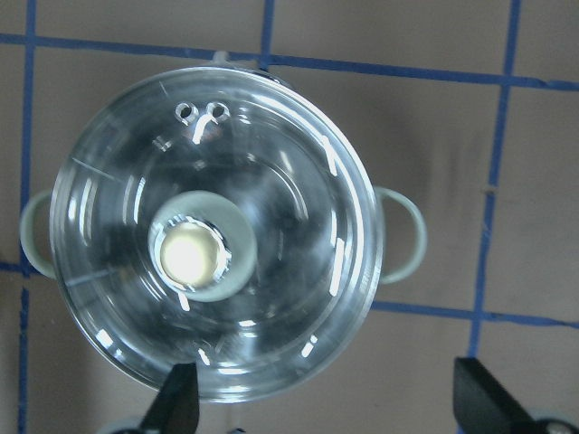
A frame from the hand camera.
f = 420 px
Q1. What distance separates the spot at pixel (x=477, y=188) from the spot at pixel (x=99, y=27)?
A) 406 mm B) 1831 mm C) 3888 mm D) 862 mm
A1. A) 406 mm

Q2. How far away does the spot at pixel (x=183, y=277) sit from the point where this was shot?
A) 470 mm B) 66 mm C) 244 mm D) 127 mm
A2. C) 244 mm

Q3. Calculate the distance from the spot at pixel (x=364, y=265) to the spot at pixel (x=246, y=365).
A) 122 mm B) 208 mm
A3. A) 122 mm

Q4. What is the distance between the camera and the spot at pixel (x=99, y=27)?
A) 413 mm B) 895 mm
A4. A) 413 mm

Q5. How much further from the lens than the spot at pixel (x=246, y=365) is the spot at pixel (x=477, y=188)?
A) 199 mm B) 314 mm C) 126 mm D) 80 mm
A5. D) 80 mm

Q6. Is the spot at pixel (x=364, y=265) or the spot at pixel (x=490, y=204) the nearer one?
A) the spot at pixel (x=364, y=265) B) the spot at pixel (x=490, y=204)
A6. A) the spot at pixel (x=364, y=265)

